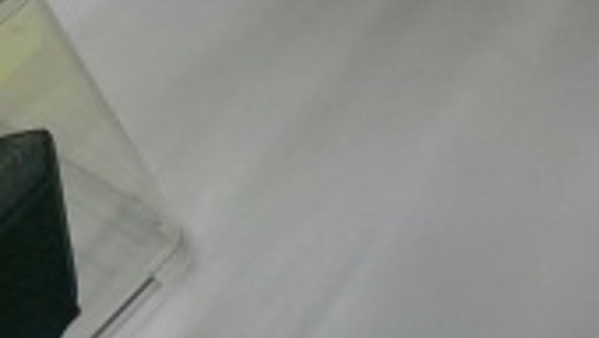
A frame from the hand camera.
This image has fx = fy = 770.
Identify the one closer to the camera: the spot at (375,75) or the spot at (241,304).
spot at (241,304)

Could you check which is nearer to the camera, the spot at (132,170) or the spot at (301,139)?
spot at (132,170)

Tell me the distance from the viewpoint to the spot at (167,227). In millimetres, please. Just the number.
188

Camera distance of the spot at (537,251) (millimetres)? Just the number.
162

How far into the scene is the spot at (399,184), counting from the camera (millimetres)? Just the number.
186

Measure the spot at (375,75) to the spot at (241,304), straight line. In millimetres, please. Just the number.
78

